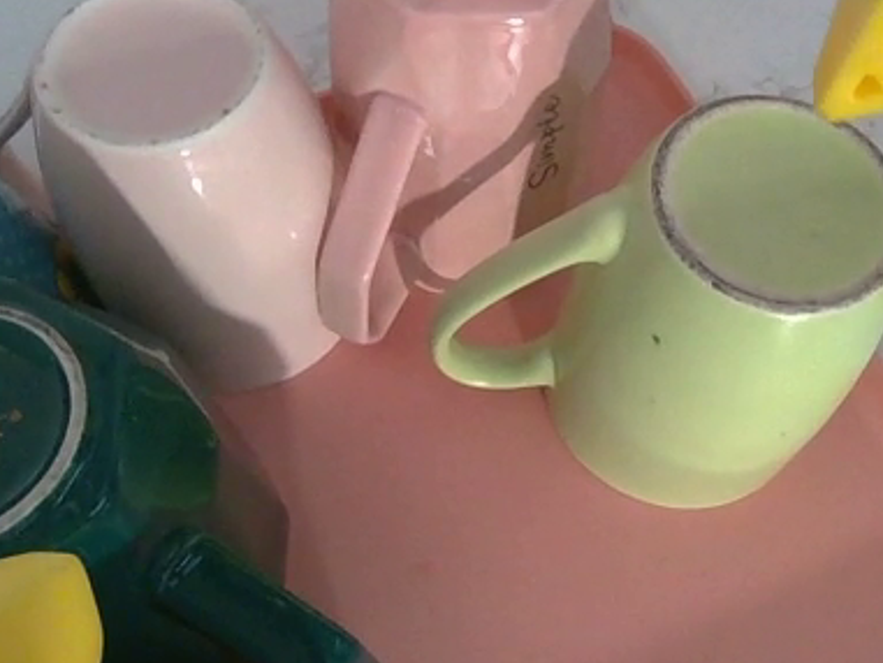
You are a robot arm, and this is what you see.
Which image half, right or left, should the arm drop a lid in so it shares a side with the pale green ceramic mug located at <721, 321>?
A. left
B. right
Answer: B
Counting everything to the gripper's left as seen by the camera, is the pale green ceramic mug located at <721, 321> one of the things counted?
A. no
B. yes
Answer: A
